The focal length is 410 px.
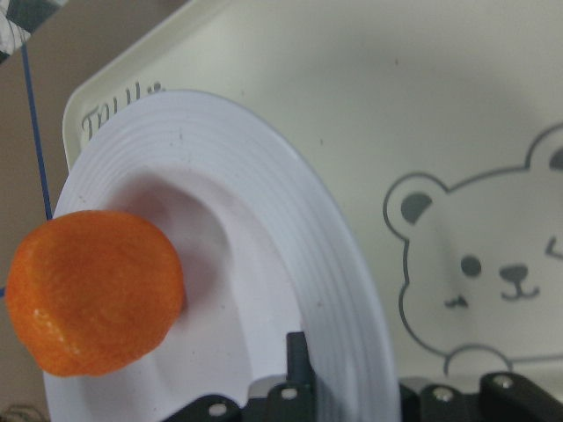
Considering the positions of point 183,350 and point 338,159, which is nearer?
point 183,350

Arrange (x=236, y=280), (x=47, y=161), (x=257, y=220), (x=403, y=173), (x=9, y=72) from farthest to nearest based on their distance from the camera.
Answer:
(x=9, y=72) → (x=47, y=161) → (x=403, y=173) → (x=236, y=280) → (x=257, y=220)

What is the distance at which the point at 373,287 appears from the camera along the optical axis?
11.5cm

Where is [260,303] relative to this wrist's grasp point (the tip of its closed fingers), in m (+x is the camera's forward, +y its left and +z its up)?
(0.005, 0.021, 0.020)

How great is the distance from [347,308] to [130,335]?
3.36 inches

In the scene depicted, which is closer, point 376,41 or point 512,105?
point 512,105

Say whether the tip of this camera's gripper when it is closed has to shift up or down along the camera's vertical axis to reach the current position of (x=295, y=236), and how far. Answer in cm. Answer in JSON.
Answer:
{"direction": "up", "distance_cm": 5.0}

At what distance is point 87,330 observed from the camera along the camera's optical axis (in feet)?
0.467

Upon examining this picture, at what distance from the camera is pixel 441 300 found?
0.671 feet

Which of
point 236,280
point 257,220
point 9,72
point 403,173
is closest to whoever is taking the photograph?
point 257,220

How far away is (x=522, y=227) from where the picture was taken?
0.185m

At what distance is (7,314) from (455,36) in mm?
495

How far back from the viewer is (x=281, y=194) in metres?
0.125

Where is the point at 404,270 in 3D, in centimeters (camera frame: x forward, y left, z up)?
(21.4, -6.3, -3.1)

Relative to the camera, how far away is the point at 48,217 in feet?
1.289

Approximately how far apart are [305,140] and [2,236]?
0.383 m

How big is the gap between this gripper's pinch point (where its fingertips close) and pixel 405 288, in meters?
0.077

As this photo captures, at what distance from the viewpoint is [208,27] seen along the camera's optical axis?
282 mm

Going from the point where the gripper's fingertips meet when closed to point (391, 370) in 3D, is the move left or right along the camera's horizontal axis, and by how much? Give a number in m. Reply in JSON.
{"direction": "right", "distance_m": 0.017}

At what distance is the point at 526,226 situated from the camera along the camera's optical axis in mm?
185

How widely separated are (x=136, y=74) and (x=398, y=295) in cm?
25.6

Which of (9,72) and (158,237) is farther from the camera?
(9,72)

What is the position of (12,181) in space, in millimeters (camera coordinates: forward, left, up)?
(429, 285, 31)

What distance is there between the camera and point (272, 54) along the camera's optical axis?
25.4 centimetres

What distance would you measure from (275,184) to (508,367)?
0.149 m

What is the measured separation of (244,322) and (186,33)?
21.9 cm

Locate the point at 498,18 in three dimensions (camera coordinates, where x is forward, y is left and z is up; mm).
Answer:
(189, -100, 89)
